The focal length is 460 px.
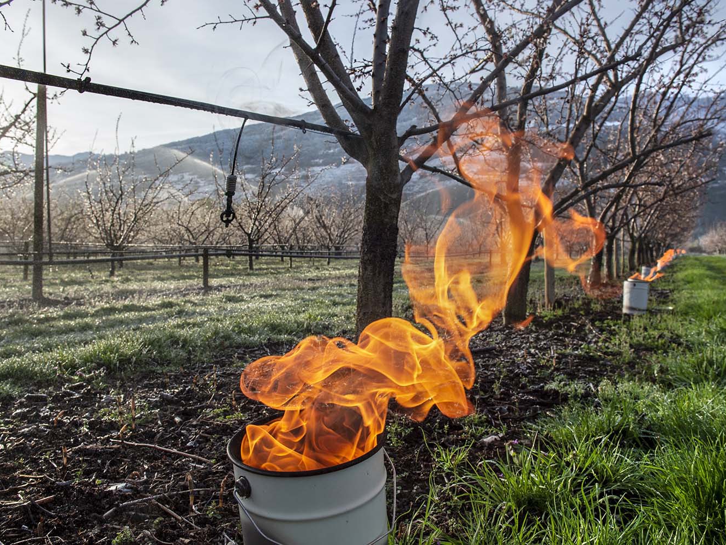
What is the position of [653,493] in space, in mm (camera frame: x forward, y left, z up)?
(2372, -1513, -1149)

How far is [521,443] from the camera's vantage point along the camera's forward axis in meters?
3.11

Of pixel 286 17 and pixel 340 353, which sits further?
pixel 286 17

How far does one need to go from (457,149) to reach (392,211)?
270 cm

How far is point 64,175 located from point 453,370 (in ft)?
49.8

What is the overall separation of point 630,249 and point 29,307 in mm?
25908

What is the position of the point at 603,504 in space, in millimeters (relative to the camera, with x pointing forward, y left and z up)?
(2411, -1272, -1225)

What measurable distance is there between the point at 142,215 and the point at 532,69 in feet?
54.2

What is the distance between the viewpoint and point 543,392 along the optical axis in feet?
13.7

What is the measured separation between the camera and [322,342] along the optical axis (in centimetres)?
446

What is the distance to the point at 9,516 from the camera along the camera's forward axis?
237 centimetres

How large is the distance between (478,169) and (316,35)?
3.63m

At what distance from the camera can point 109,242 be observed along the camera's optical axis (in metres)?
17.7

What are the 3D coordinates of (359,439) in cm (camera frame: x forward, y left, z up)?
(212, 2, -78)

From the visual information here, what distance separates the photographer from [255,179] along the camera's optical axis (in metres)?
42.6

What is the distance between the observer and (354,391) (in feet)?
7.30

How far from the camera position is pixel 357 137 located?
147 inches

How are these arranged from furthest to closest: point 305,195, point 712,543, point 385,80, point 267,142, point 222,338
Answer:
1. point 305,195
2. point 267,142
3. point 222,338
4. point 385,80
5. point 712,543

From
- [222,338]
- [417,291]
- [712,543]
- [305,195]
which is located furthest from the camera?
[305,195]

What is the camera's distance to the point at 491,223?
30.0ft

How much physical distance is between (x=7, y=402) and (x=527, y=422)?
4321 millimetres

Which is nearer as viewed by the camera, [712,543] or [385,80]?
[712,543]

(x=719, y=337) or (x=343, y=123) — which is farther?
(x=719, y=337)
